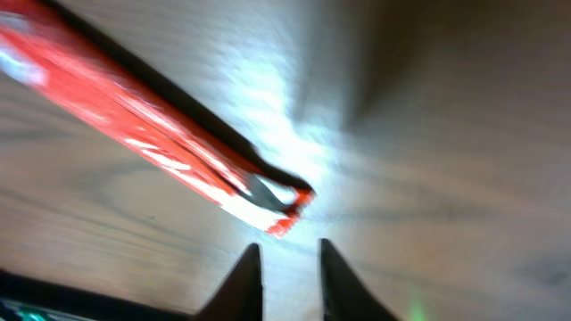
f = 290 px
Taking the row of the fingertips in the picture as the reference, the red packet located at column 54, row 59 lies above it.
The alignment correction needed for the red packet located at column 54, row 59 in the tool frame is 78 millimetres left and 61 millimetres up.
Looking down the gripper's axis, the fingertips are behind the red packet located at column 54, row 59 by 32 millimetres.
